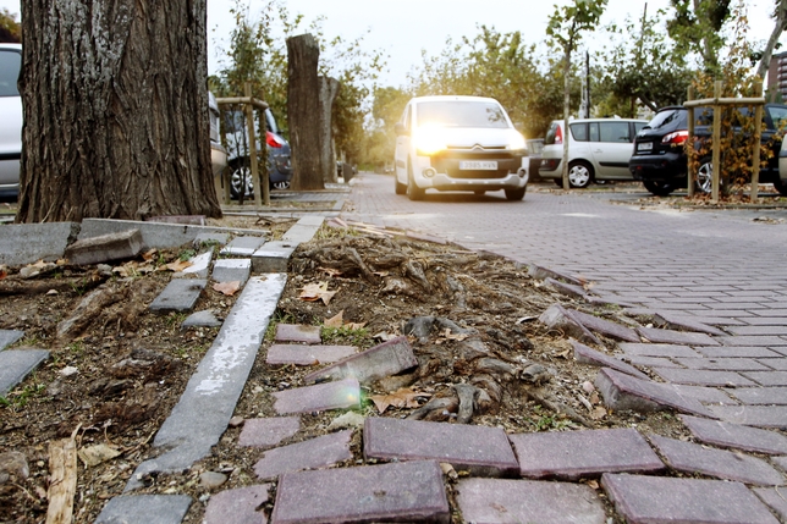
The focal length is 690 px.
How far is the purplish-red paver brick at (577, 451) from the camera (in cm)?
177.9
